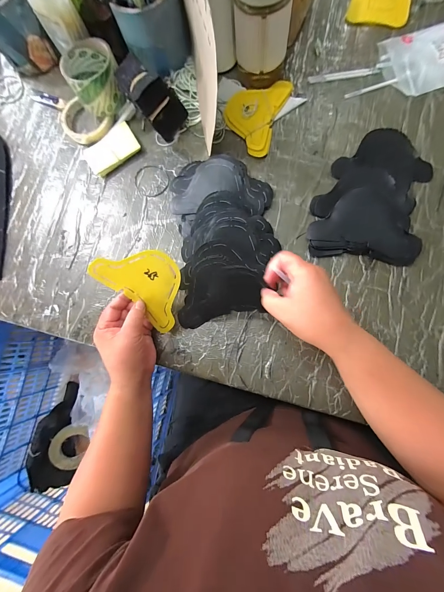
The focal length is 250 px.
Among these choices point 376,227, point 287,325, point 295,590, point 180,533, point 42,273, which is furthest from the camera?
point 42,273

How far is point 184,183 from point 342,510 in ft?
1.441

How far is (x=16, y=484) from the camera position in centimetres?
73.7

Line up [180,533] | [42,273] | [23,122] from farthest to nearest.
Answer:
[23,122] → [42,273] → [180,533]

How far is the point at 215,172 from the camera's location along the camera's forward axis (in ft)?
1.263

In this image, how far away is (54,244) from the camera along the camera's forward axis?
434mm

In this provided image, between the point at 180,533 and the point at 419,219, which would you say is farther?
the point at 419,219

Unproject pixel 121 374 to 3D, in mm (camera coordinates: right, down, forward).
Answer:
(-127, 100, 316)

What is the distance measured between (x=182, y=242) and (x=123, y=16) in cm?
34.4

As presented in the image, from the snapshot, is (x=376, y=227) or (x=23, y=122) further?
(x=23, y=122)

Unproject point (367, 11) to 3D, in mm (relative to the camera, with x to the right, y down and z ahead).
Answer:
(248, -485, 426)

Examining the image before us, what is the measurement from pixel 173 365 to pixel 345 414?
0.251 metres

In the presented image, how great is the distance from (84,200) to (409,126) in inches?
21.71

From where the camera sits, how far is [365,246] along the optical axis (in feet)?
1.193

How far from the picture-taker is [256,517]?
0.199 meters

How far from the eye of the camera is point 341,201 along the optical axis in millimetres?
375

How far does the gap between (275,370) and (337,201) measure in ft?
0.883

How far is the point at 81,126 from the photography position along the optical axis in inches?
18.17

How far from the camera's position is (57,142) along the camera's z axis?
0.469m

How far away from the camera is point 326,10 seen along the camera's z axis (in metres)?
0.440

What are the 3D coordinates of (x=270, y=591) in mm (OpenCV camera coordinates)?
(31, 190, 160)

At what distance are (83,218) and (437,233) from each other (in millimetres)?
564

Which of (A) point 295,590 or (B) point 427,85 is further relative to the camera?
(B) point 427,85
